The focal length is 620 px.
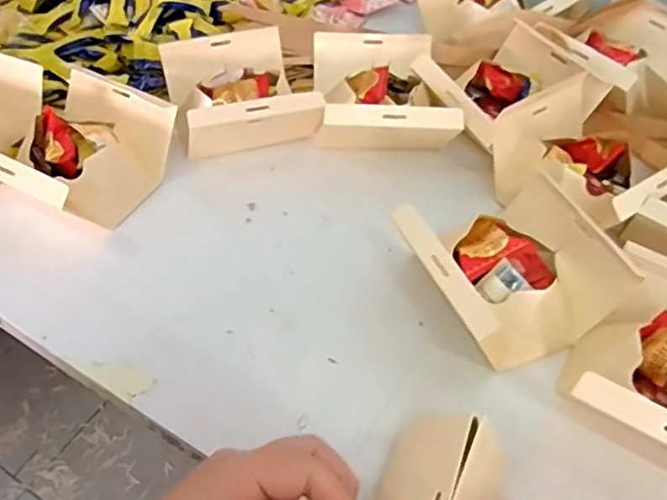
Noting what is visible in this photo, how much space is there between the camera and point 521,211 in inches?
21.27

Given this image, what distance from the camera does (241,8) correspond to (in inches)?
28.06

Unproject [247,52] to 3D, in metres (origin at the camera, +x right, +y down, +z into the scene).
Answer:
(-0.090, -0.207, 0.642)

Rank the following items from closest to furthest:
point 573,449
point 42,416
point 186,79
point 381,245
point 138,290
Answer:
point 573,449 < point 138,290 < point 381,245 < point 186,79 < point 42,416

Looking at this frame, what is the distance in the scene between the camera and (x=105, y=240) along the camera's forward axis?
0.522 m

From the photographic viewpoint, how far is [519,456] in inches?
17.01

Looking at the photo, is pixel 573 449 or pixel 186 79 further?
pixel 186 79

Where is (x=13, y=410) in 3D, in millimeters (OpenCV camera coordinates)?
(-607, 305, 1136)

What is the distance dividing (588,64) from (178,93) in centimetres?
41.7

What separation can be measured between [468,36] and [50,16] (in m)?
0.474

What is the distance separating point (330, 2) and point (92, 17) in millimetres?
289

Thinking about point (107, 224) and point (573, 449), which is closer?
point (573, 449)

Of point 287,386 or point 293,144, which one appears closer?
point 287,386

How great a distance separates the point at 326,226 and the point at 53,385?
868mm

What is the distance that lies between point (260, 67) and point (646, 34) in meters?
0.436

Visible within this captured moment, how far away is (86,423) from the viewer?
1.147 meters

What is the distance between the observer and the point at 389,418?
1.444 ft

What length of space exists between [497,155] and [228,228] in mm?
256

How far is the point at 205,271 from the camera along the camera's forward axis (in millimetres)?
507

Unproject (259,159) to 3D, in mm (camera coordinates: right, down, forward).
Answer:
(-73, -89, 604)

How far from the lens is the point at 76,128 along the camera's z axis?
1.792 ft

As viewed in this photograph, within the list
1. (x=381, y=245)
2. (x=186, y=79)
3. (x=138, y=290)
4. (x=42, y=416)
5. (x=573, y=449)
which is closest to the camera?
(x=573, y=449)

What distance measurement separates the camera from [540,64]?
25.76 inches
